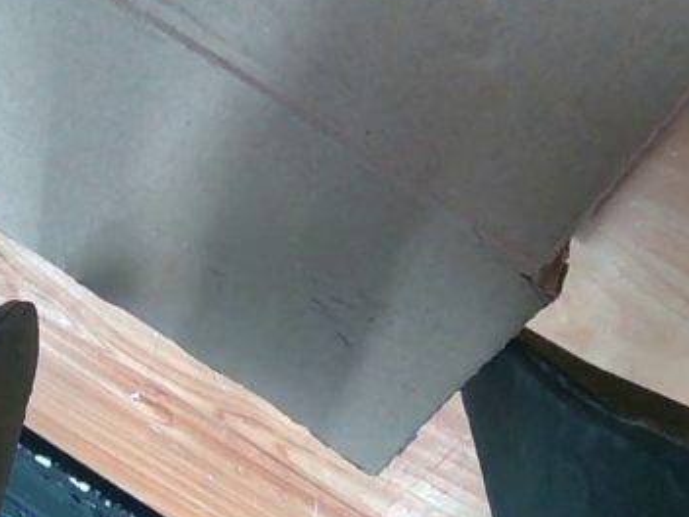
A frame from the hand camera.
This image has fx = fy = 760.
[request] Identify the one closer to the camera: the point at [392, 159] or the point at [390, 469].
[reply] The closer one is the point at [392, 159].
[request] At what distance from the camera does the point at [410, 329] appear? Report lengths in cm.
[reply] Around 12.8 cm.
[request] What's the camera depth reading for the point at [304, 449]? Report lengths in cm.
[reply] Somewhere near 26.1 cm.
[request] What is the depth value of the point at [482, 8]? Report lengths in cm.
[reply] Maybe 10.1 cm.
